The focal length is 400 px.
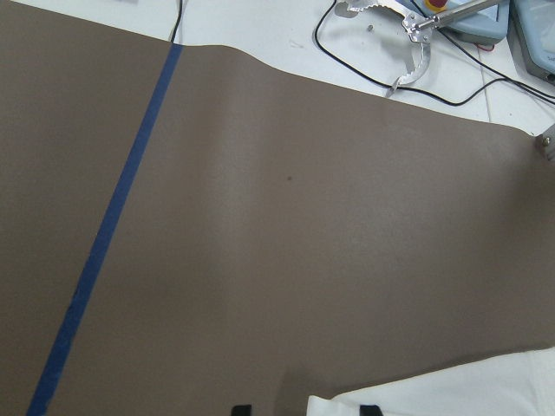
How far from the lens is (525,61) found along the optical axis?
2.159 ft

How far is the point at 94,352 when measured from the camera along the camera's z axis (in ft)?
0.785

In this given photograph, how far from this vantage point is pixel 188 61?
1.192ft

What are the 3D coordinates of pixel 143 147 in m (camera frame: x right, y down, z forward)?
(-0.104, -0.048, 0.312)

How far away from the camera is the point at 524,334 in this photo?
30.4 centimetres

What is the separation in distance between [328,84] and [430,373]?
0.264 meters

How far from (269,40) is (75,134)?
1.104 feet

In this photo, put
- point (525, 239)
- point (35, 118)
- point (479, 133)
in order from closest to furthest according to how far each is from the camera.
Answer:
1. point (35, 118)
2. point (525, 239)
3. point (479, 133)

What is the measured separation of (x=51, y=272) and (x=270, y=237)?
146 mm

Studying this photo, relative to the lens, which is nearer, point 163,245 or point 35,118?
point 163,245

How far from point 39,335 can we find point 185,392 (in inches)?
3.63

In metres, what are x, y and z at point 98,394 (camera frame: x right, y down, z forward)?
(-0.102, 0.105, 0.229)

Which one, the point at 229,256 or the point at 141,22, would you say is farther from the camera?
the point at 141,22

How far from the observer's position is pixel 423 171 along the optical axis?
360 mm

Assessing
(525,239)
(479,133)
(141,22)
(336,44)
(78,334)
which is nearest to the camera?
(78,334)

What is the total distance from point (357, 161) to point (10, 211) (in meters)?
0.264

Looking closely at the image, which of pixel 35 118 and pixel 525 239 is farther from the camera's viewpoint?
pixel 525 239

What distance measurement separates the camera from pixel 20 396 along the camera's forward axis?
221 mm

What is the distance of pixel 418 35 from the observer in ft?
1.923

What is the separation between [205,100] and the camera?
346 mm

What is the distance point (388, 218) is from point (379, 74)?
0.316 m

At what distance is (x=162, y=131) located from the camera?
1.059ft

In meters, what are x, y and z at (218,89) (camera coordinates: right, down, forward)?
(-0.053, -0.106, 0.355)
